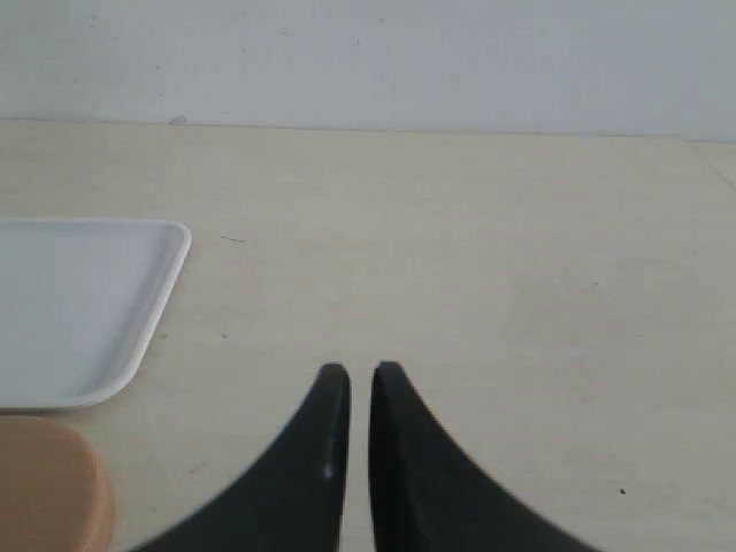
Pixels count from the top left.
required lateral move for the tray @ (81,304):
left
axial distance tip to the tray @ (81,304):
27 centimeters
